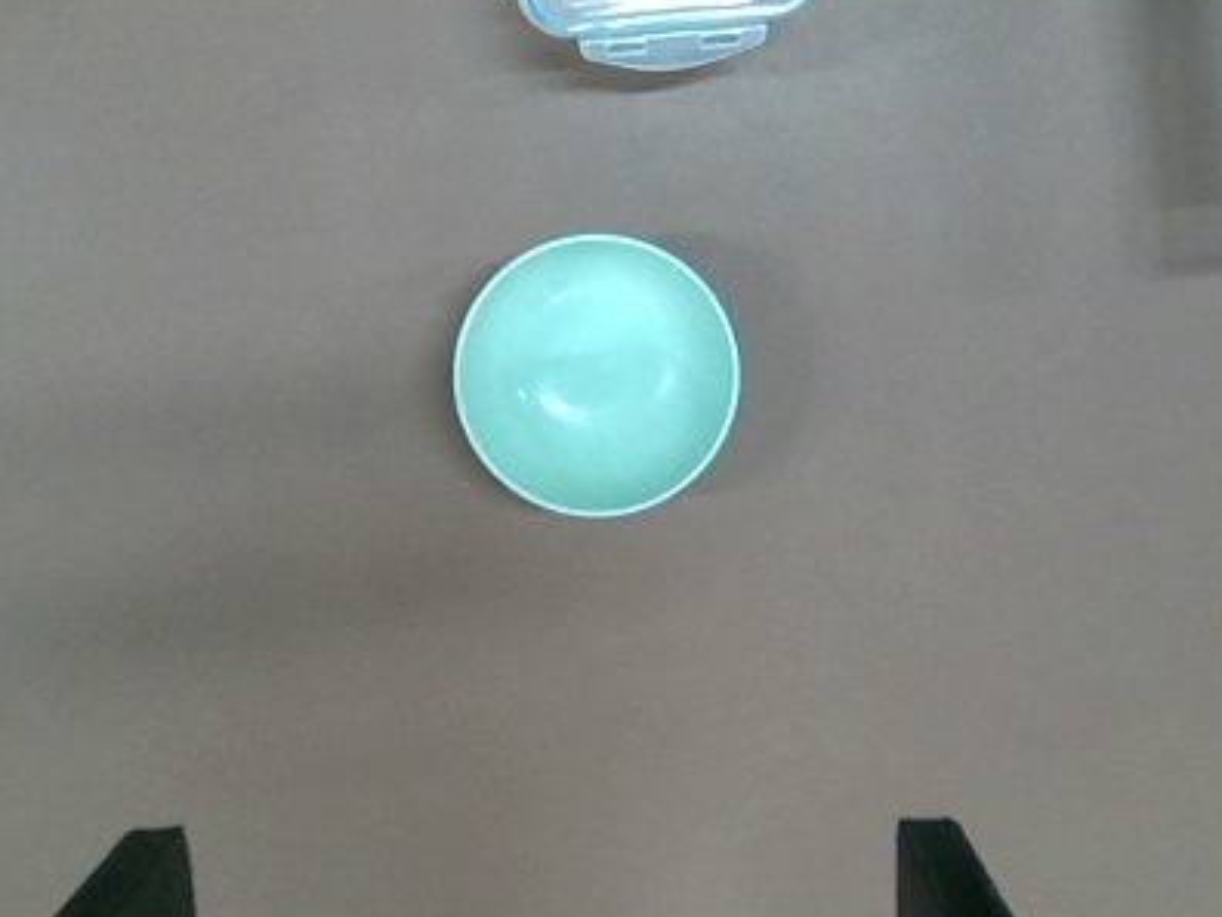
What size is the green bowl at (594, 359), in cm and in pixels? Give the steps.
Physical span ≈ 14.1 cm
Opposite edges: (455, 376), (739, 376)
Span in pixels = 739 − 455 = 284 px
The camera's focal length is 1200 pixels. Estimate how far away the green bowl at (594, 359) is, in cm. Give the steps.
Depth = focal length × physical span ÷ span in pixels = 1200 × 14.1 ÷ 284 = 59.6 cm
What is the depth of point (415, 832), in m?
0.651
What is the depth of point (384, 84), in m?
0.583
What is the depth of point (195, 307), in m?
0.600
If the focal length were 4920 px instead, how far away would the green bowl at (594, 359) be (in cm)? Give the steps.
Depth = focal length × physical span ÷ span in pixels = 4920 × 14.1 ÷ 284 = 244.3 cm
